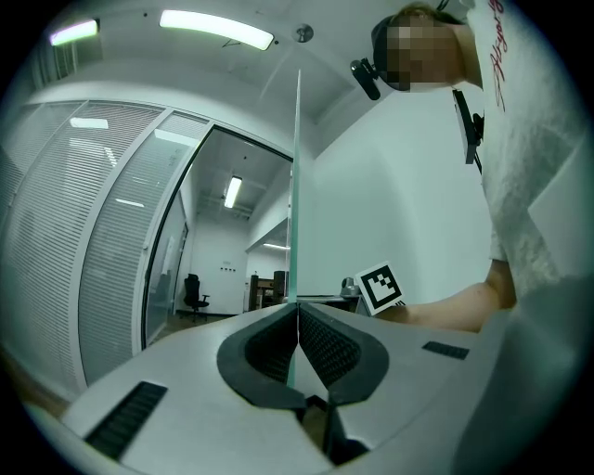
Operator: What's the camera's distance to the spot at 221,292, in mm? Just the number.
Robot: 3494
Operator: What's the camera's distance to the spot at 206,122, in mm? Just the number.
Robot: 917
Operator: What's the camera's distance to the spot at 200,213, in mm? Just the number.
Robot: 3743
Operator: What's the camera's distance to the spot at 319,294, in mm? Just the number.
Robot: 1044
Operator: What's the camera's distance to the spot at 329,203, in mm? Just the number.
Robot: 1208
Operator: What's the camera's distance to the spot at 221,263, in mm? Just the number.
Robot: 3746
